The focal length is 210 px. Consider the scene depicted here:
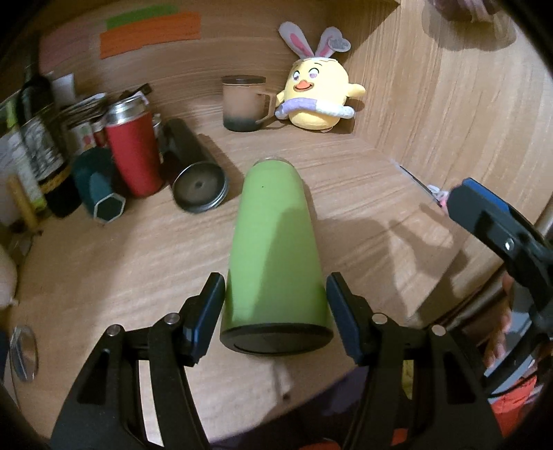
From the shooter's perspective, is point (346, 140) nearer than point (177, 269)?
No

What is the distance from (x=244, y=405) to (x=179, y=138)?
0.302 m

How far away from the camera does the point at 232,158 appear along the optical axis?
330 mm

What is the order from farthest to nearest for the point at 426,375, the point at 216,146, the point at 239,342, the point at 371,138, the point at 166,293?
the point at 371,138 → the point at 216,146 → the point at 166,293 → the point at 239,342 → the point at 426,375

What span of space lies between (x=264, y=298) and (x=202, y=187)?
163mm

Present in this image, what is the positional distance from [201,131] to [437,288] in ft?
1.627

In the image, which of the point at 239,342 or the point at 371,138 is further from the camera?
the point at 371,138

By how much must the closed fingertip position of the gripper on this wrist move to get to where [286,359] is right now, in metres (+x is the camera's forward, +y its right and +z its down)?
(0.002, 0.008, 0.062)

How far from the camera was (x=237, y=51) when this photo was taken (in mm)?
342

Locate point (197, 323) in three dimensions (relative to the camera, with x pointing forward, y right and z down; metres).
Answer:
(0.075, -0.032, 0.039)

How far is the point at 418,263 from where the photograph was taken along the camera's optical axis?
7.97 inches

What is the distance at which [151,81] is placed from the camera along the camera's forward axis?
0.301 meters

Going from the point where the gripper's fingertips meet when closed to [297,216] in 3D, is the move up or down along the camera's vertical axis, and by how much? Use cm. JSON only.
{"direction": "up", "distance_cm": 4.1}

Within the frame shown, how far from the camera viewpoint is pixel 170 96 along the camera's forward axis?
347mm

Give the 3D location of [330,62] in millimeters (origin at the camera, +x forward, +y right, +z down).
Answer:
(345, 117, -349)

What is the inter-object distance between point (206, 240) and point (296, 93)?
361mm

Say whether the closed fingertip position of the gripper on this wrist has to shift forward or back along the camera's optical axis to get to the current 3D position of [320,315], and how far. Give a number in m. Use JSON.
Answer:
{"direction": "back", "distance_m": 0.033}

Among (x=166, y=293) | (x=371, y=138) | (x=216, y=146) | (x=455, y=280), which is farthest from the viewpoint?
(x=371, y=138)

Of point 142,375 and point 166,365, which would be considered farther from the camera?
point 142,375

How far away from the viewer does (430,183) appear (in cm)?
32.7

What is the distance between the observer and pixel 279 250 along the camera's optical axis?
4.83 inches

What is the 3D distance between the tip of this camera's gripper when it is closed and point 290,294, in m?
0.030

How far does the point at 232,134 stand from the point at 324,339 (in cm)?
40.9

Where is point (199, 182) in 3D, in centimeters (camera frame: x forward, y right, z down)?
(21.6, -8.3, -4.7)

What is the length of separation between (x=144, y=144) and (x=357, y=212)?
277 millimetres

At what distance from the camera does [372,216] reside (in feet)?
0.830

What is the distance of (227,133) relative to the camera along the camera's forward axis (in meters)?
0.403
